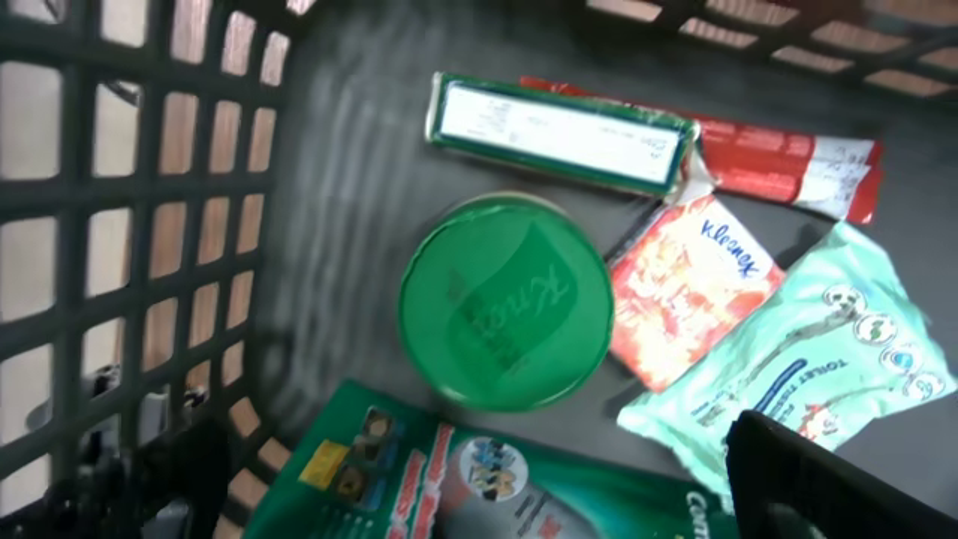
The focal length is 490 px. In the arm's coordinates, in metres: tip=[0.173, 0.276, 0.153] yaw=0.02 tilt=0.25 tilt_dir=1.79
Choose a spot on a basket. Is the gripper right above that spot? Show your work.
Basket: pixel (274, 201)
Going straight down, the gripper lands at: (486, 343)
Gap right in the picture ≈ -0.098 m
Gap up in the picture ≈ 0.036 m
Picture right, in the arm's axes = (cos(yaw), sin(yaw)) = (cos(0.02), sin(0.02)) = (1.000, 0.020)
Picture up, in the arm's axes = (-sin(yaw), cos(yaw)) = (-0.020, 1.000)
Move = gap right × picture right + gap up × picture up = -0.098 × (1.000, 0.020) + 0.036 × (-0.020, 1.000) = (-0.099, 0.034) m
Target = tip + move = (0.173, 0.276) + (-0.099, 0.034) = (0.074, 0.310) m
Distance to move = √((-0.099)² + 0.034²) = 0.105 m
Lined up (within 0.02 m)? 0.105 ≥ 0.02, so no
